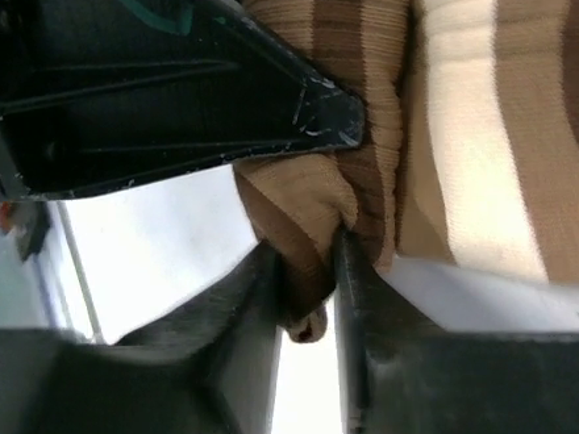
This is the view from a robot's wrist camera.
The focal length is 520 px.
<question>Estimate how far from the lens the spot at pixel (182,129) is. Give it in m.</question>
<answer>Roughly 0.126 m from the viewpoint.</answer>
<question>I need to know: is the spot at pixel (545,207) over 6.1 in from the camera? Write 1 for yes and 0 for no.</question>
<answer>0</answer>
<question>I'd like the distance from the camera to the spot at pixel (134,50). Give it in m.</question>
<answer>I'd say 0.113 m.</answer>
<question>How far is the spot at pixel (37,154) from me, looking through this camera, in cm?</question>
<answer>Approximately 12.0 cm.</answer>
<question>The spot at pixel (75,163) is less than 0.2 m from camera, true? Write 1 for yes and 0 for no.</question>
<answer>1</answer>
